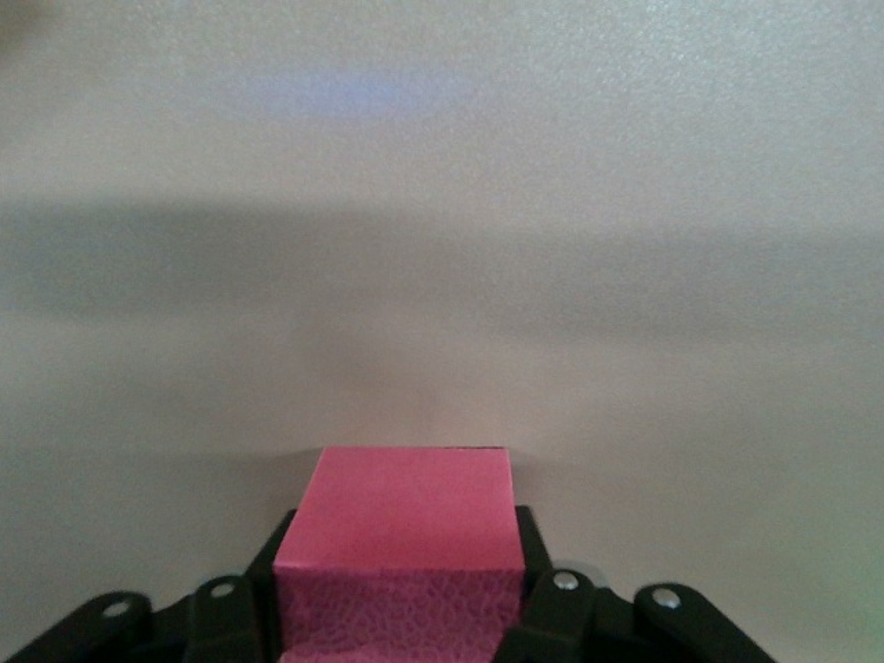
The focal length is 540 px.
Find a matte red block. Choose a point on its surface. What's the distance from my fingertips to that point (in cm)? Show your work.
Where the fingertips would meet: pixel (410, 528), depth ≈ 16.4 cm
Matte red block: pixel (401, 562), depth ≈ 11.5 cm
Forward = object depth - fingertip depth = 11.5 - 16.4 = -4.9 cm
Right of the fingertips ≈ 0.1 cm
Down from the fingertips ≈ -1.0 cm
Straight-line distance = √(forward² + right² + down²) = √((-4.9)² + 0.1² + (-1.0)²) = 5.0 cm
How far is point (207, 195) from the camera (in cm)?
14.4
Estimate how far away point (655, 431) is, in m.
0.172
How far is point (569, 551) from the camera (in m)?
0.188
